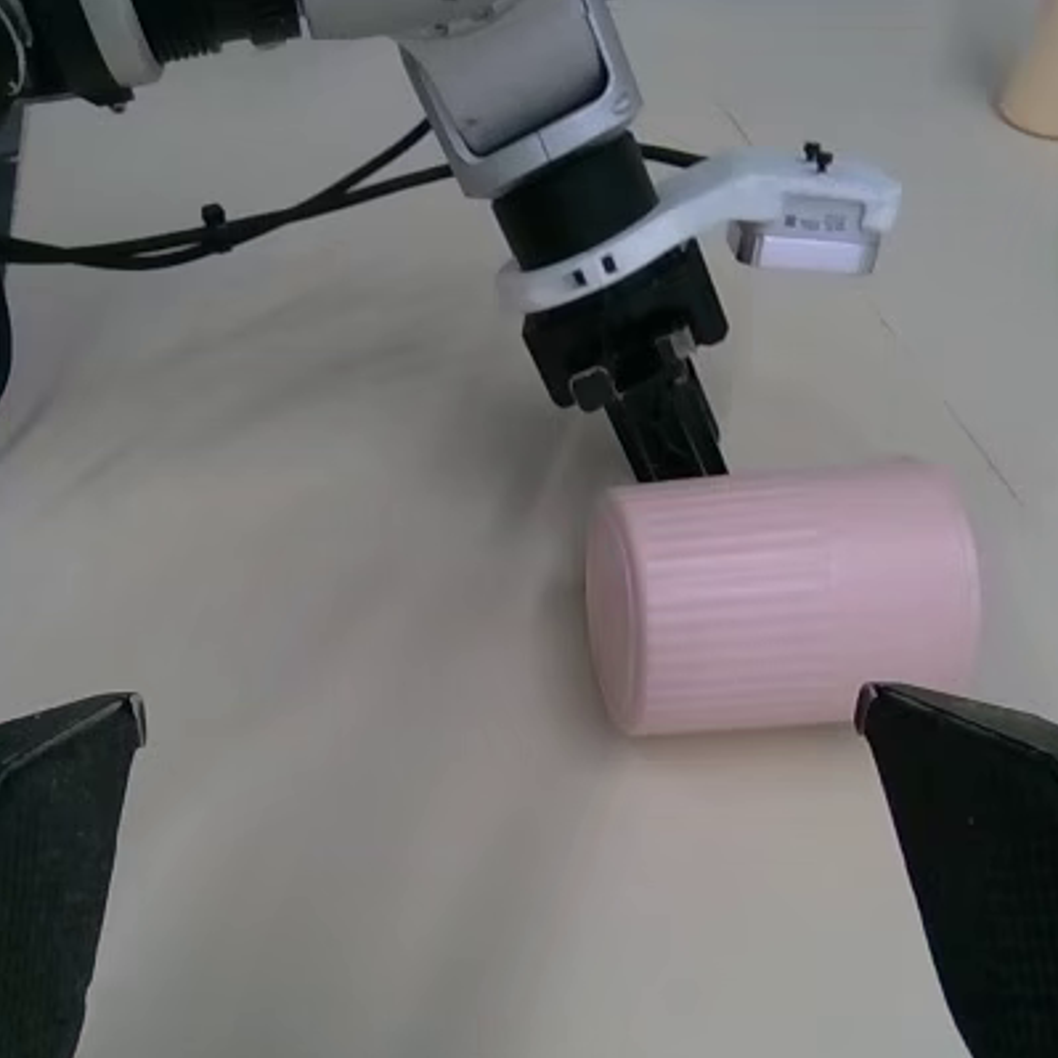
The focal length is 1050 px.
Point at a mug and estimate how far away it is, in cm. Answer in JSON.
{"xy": [783, 592], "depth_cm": 27.4}
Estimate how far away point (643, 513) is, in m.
0.284
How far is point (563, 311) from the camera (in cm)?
31.4
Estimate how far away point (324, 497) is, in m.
0.384
